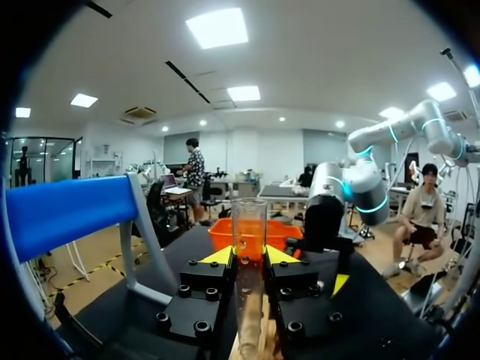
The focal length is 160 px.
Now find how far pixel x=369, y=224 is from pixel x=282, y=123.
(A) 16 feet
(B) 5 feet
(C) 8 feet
(A) 16 feet

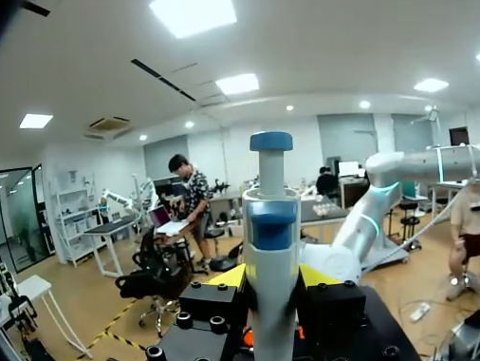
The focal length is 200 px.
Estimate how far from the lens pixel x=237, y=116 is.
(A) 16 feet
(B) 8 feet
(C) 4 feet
(A) 16 feet

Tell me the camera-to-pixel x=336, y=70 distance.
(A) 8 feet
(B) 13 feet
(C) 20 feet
(A) 8 feet

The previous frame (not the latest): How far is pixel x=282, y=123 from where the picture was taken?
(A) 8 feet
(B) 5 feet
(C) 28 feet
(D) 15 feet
(D) 15 feet

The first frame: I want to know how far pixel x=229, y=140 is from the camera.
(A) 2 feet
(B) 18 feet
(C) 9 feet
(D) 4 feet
(B) 18 feet

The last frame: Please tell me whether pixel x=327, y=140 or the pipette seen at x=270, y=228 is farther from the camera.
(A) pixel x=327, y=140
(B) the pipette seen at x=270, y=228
(A) pixel x=327, y=140

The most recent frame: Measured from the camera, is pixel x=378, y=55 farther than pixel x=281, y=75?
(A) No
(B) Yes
(A) No

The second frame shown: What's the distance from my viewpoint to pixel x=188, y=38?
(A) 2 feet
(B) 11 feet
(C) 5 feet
(C) 5 feet

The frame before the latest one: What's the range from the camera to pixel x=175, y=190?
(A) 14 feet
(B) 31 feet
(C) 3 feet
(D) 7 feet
(D) 7 feet

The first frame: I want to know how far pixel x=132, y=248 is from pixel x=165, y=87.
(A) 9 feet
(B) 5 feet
(A) 9 feet

